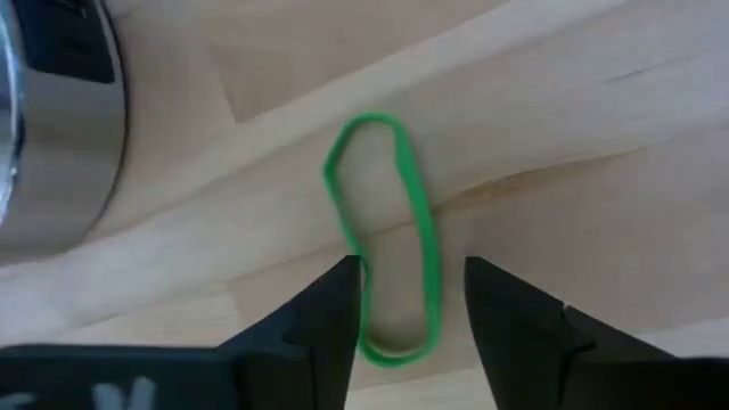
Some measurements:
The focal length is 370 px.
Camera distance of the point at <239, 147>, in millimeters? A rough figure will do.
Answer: About 116 mm
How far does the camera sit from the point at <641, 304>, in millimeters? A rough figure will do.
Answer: About 99 mm
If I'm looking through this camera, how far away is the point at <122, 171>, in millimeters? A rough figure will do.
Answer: About 127 mm
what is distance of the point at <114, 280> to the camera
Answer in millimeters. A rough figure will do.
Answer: About 136 mm
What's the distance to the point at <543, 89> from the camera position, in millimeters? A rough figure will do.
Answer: About 95 mm
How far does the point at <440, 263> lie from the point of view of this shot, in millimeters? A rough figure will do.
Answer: About 109 mm
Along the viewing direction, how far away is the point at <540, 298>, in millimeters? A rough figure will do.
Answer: About 76 mm
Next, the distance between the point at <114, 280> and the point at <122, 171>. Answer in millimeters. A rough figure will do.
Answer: About 42 mm
